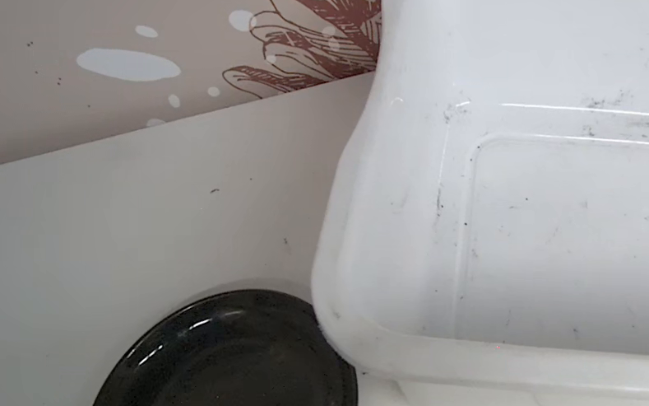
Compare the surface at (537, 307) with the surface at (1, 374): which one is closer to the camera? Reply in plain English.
The surface at (537, 307), I think.

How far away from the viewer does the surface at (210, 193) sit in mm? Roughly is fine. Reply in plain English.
Approximately 478 mm.

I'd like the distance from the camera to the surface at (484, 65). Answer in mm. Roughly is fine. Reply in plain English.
It's about 446 mm away.

